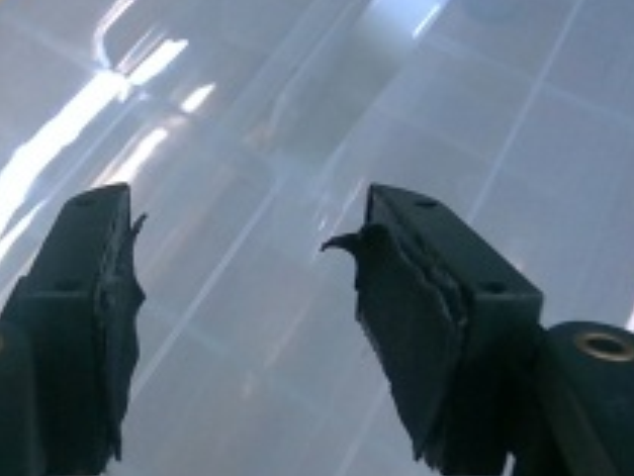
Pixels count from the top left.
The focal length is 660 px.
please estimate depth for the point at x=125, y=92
approx. 14.8 in

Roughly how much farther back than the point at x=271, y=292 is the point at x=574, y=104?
approx. 3.9 in

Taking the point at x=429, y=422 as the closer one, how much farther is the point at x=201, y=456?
approx. 8.0 in

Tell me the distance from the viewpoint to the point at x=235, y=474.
approx. 11.5 in

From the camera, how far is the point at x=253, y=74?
approx. 15.7 in

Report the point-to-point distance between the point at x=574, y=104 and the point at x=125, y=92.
approx. 10.7 in

